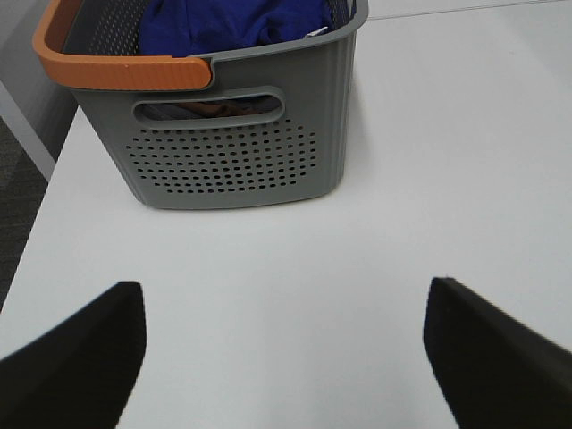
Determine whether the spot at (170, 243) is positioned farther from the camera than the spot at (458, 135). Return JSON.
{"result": false}
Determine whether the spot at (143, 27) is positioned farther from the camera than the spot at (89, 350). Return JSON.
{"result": true}
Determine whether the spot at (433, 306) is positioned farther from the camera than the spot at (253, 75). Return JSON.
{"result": false}
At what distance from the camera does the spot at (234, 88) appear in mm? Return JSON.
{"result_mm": 346}
